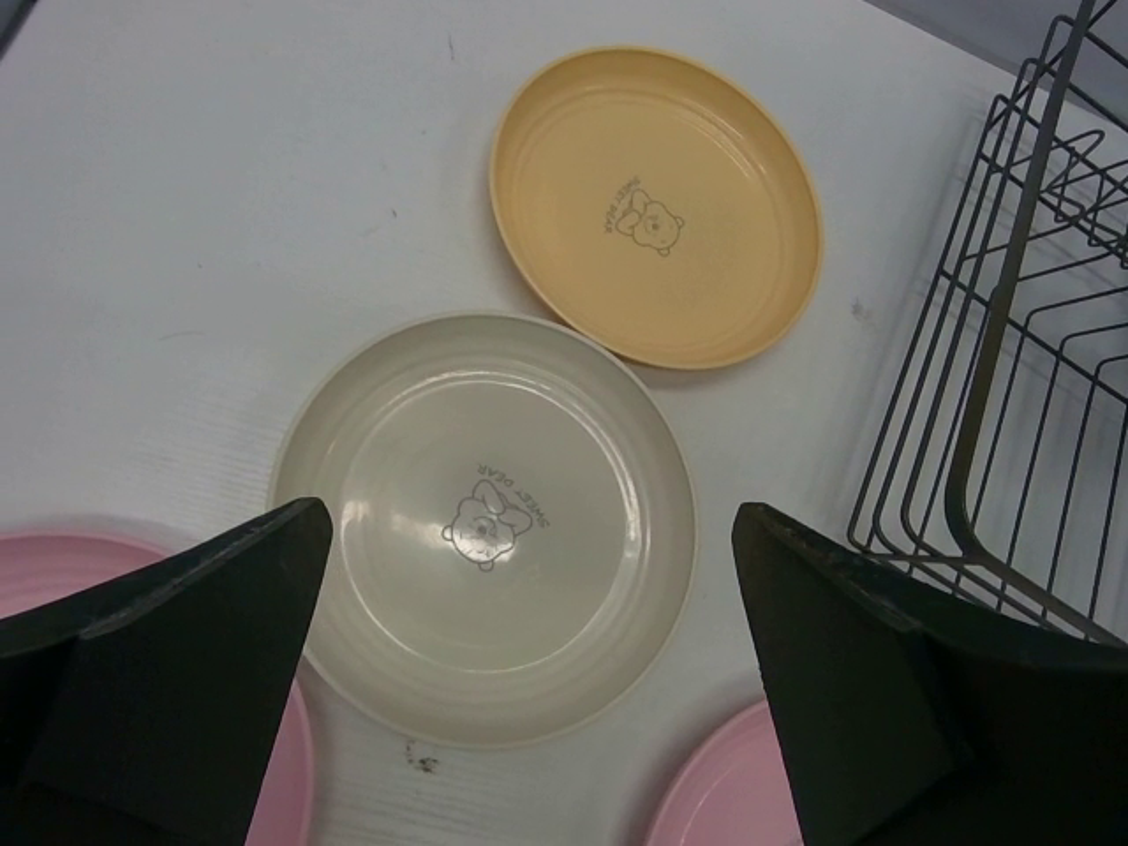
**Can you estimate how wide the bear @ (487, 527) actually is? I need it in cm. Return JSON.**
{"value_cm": 3.3}

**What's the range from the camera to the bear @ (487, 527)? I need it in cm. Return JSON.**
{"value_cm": 32.9}

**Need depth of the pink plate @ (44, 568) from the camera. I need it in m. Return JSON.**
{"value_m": 0.272}

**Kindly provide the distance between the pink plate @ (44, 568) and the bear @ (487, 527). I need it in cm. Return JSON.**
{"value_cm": 18.1}

